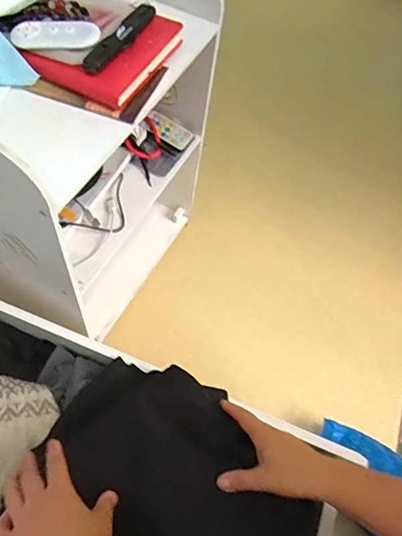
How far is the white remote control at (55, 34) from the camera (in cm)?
47.5
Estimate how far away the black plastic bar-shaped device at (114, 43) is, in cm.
48.0
